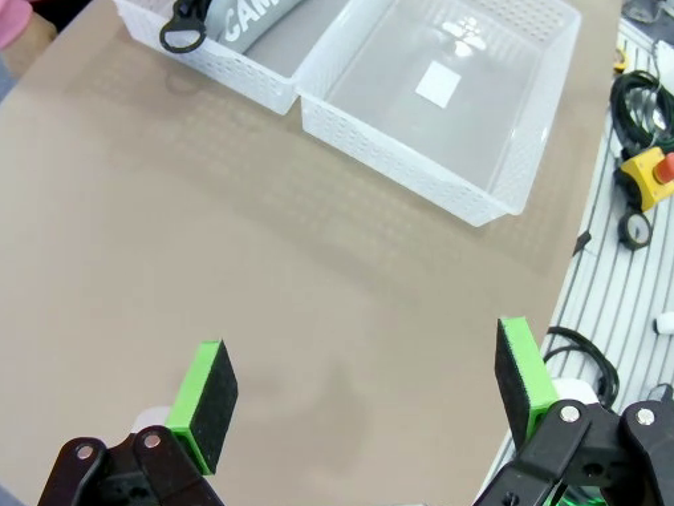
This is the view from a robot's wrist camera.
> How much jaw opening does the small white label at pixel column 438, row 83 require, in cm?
3.7 cm or so.
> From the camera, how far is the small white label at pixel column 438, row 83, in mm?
The depth is 489 mm.
